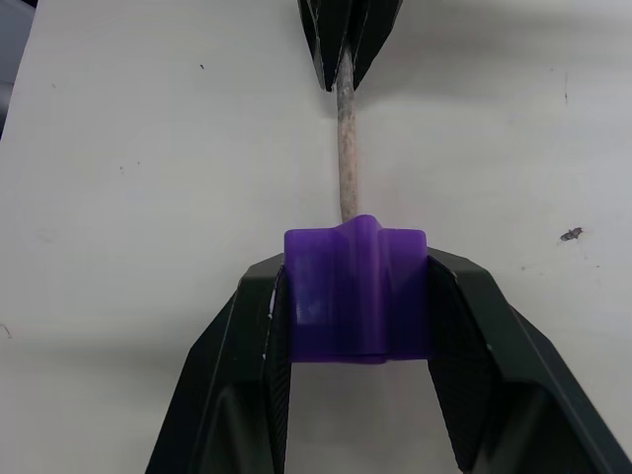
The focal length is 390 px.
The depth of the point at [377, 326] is 0.076 metres.
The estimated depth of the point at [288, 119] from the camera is 0.113 metres.
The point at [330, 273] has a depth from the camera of 0.084 metres.
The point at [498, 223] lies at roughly 0.110 metres from the camera.
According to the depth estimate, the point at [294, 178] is 0.108 metres from the camera.
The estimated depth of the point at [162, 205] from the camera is 0.105 metres.
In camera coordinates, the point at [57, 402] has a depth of 0.090 metres.
